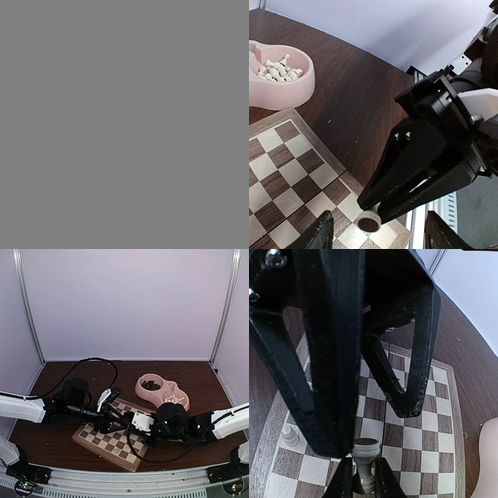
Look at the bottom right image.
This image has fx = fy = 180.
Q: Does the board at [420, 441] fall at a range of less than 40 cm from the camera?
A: Yes.
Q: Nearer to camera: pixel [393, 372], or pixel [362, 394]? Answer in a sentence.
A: Looking at pixel [393, 372] and pixel [362, 394], what sits nearer the lens is pixel [393, 372].
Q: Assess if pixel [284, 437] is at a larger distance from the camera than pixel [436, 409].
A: No.
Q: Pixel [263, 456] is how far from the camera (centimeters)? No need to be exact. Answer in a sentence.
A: Pixel [263, 456] sits 15 cm from the camera.
